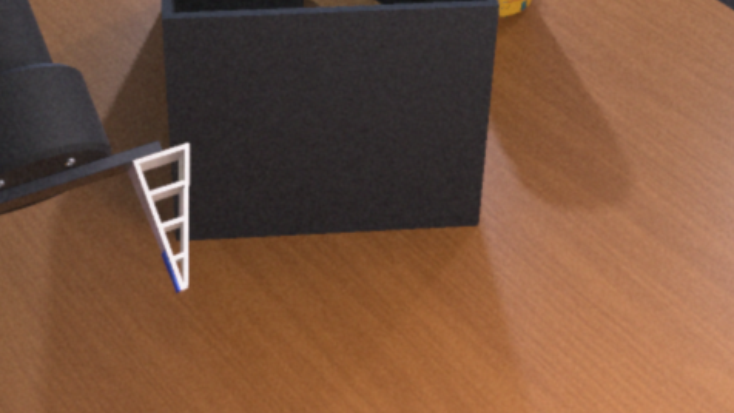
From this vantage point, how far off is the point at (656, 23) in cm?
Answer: 127.6
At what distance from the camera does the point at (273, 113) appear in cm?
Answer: 99.9
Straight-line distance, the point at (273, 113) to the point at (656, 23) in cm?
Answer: 40.5
